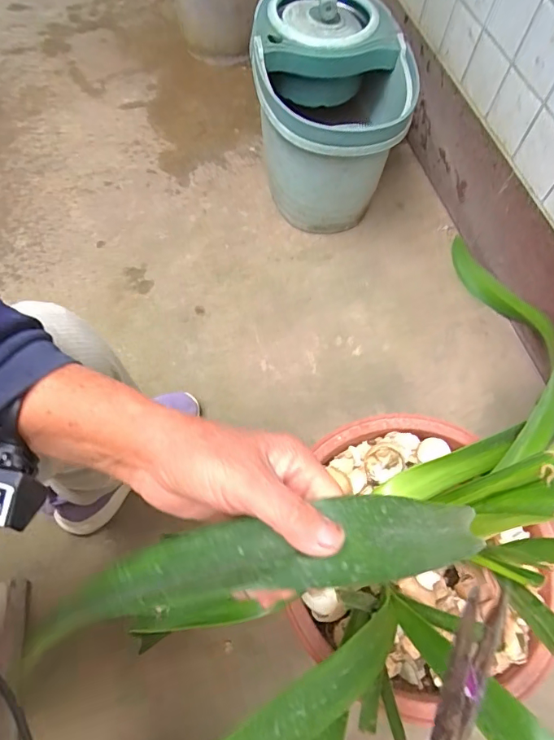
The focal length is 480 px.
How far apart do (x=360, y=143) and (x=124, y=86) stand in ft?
2.519

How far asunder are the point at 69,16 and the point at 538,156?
1.290m

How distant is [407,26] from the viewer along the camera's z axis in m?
1.069

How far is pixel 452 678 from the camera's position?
0.290 meters

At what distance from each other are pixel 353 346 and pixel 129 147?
2.317 ft

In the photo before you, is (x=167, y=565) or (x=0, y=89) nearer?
(x=167, y=565)

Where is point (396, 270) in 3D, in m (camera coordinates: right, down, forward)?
(0.241, -0.201, 0.971)

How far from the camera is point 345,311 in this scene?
0.921 meters

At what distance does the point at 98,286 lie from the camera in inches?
36.31

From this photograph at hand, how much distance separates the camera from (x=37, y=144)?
3.471 ft

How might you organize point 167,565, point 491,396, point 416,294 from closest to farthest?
point 167,565 → point 491,396 → point 416,294

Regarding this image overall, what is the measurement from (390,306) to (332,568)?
75.5 cm

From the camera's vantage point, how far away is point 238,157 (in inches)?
43.60

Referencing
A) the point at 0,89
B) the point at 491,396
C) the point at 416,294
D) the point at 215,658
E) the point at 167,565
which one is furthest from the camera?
the point at 0,89

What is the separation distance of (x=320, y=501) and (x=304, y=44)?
918 millimetres

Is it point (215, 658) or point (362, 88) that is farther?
point (362, 88)

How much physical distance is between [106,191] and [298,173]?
440 millimetres

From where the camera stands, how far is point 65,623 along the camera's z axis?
0.660 m

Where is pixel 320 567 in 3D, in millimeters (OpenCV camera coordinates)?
(21, 96, 242)

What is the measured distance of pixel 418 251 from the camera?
99.3 centimetres

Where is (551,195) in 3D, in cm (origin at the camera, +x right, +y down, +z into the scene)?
(43.1, -27.5, 76.1)

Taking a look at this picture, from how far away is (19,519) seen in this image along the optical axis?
0.273 meters
